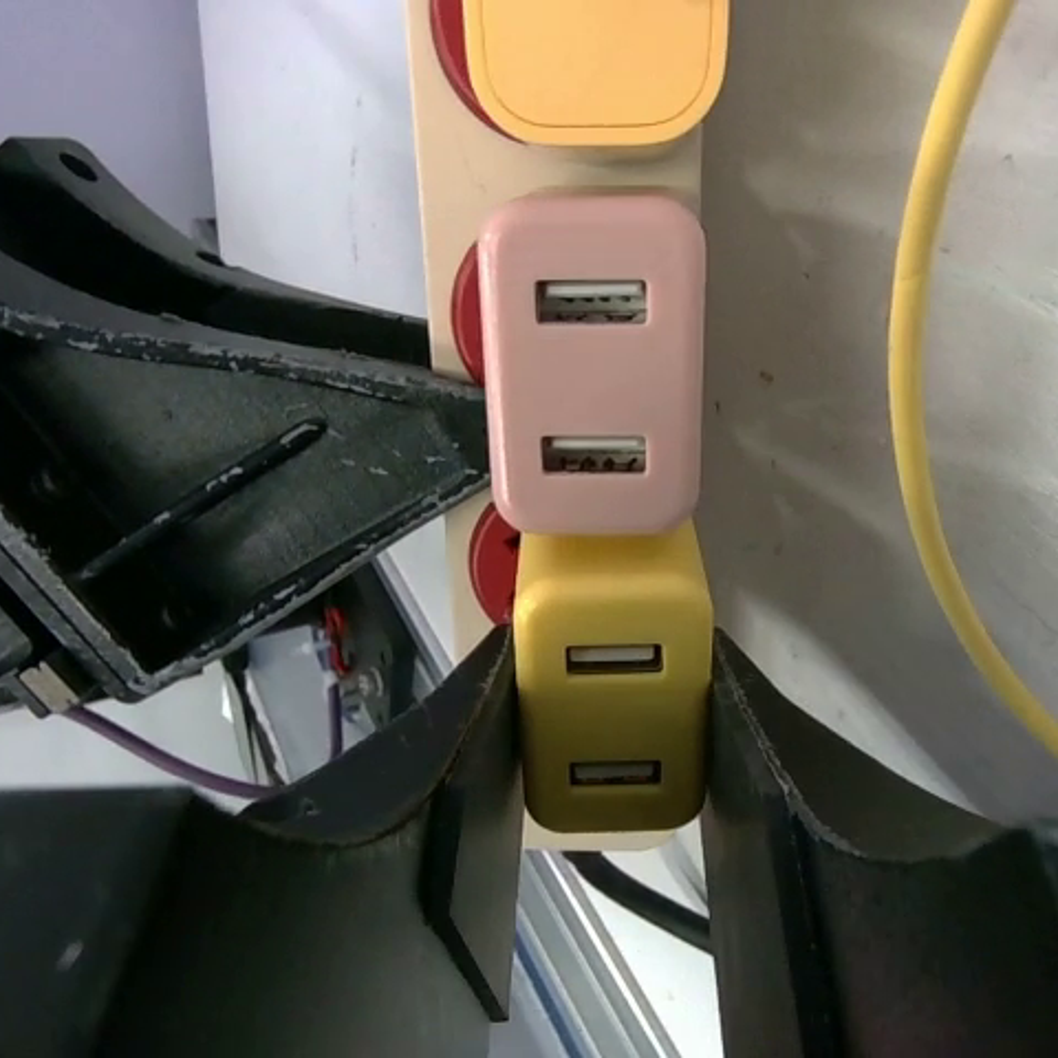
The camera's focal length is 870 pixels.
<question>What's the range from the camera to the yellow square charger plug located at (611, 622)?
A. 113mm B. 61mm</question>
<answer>A</answer>
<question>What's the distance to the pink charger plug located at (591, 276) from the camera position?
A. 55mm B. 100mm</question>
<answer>B</answer>
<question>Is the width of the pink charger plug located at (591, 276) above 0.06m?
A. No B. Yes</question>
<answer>A</answer>
